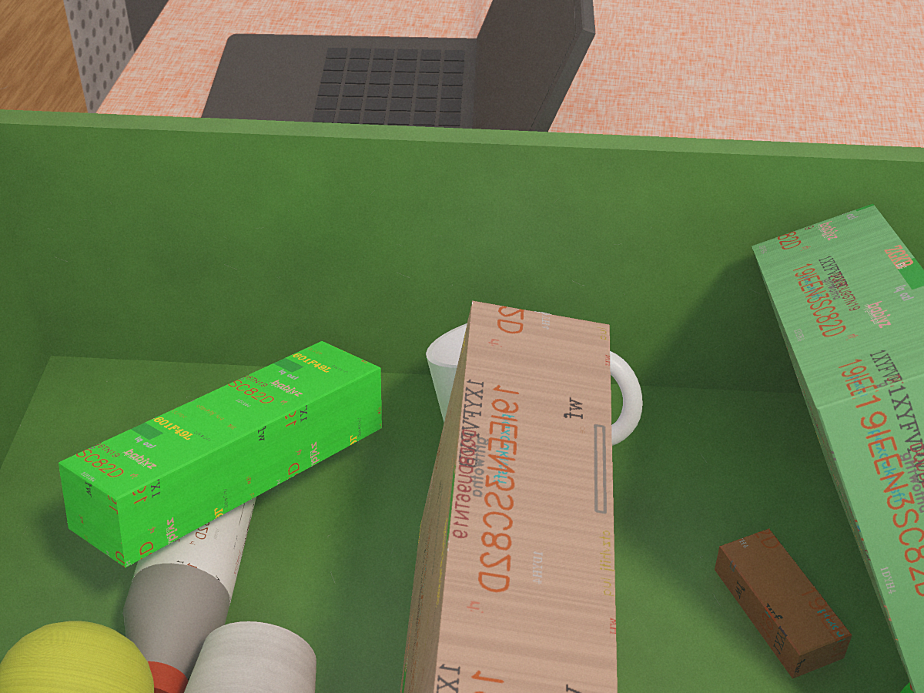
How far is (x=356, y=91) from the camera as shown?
1.010 meters

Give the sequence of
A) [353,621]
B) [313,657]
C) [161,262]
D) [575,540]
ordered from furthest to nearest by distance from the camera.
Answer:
1. [161,262]
2. [353,621]
3. [313,657]
4. [575,540]

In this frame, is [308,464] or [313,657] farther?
[308,464]

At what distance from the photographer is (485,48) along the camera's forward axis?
3.334ft

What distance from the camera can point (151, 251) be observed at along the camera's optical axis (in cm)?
73.9

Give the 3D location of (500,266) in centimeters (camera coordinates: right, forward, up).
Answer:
(2.2, 72.9, 4.5)

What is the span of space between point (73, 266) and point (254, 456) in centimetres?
19.8

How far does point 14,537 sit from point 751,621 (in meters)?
0.388

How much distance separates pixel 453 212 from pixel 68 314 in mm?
245

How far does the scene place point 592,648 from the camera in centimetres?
45.6

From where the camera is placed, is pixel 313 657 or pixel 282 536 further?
pixel 282 536

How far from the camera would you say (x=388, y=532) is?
2.291 ft

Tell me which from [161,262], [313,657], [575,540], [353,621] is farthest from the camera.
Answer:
[161,262]

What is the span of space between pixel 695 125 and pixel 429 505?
1.569ft

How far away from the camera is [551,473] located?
513mm

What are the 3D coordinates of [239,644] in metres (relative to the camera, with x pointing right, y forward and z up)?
(-0.097, 0.569, -0.130)

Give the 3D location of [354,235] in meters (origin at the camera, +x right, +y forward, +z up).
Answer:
(-0.059, 0.721, 0.061)

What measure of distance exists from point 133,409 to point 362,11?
1.649ft

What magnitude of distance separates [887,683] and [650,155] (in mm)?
286

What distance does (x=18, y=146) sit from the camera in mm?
697

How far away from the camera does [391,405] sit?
2.525ft

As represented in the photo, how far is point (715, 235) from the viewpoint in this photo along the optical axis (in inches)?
27.73
